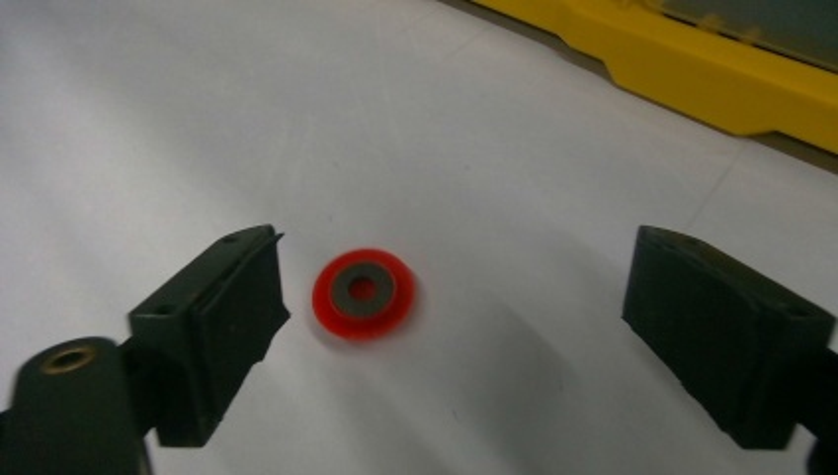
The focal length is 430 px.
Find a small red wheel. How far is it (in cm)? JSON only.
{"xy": [362, 295], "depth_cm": 12.2}
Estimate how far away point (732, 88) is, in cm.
14.6
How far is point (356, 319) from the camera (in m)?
0.117
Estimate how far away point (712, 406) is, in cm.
7.5
